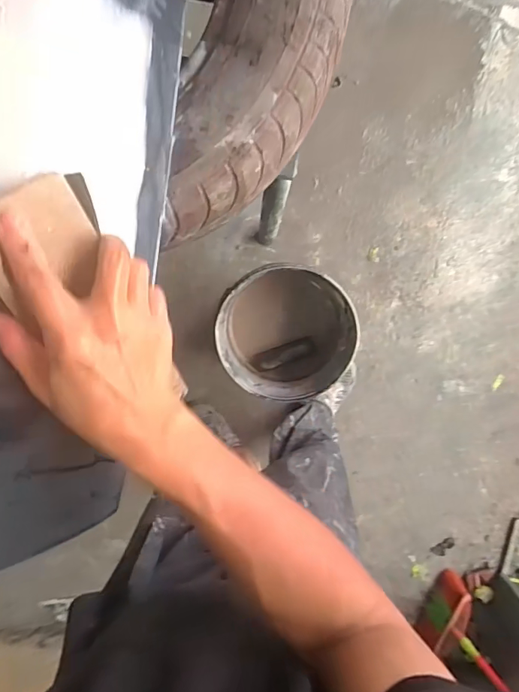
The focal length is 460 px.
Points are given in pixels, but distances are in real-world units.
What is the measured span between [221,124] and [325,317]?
0.893m

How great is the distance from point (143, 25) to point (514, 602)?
1518mm

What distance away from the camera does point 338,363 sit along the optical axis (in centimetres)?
106.9

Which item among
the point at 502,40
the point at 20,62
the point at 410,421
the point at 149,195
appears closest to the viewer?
the point at 20,62

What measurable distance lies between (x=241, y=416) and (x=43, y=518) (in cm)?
101.4

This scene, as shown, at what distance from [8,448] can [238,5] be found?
421mm

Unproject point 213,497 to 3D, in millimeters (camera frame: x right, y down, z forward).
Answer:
(-32, 108, 335)

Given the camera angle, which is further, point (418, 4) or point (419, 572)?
point (419, 572)

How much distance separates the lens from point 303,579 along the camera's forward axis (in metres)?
0.340

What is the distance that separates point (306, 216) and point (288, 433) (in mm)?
603

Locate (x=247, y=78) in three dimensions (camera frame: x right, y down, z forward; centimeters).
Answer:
(-1.0, -23.7, 40.0)

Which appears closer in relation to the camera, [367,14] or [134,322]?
[134,322]

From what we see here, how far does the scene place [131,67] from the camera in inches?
13.80

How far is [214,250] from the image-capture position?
1.305m

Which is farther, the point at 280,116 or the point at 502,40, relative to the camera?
the point at 502,40

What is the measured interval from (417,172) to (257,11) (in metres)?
0.981

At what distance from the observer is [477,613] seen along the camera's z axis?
4.449 ft

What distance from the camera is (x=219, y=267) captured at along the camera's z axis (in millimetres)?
1319

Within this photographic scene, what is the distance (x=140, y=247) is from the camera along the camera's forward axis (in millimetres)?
407

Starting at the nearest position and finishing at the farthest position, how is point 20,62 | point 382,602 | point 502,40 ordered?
1. point 20,62
2. point 382,602
3. point 502,40

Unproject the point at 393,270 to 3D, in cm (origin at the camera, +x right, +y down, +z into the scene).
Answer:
(39.4, -22.2, 130.7)

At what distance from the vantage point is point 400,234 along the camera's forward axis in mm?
1275

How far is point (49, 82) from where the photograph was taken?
12.29 inches
